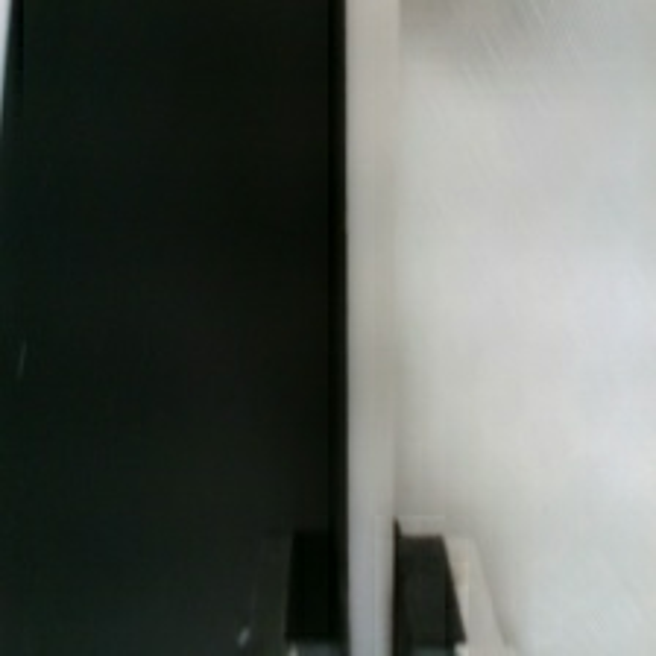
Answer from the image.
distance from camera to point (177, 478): 0.115m
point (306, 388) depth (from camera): 0.110m
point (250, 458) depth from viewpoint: 0.113m
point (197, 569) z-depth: 0.118m
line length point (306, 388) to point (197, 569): 0.039m
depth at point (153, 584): 0.119m
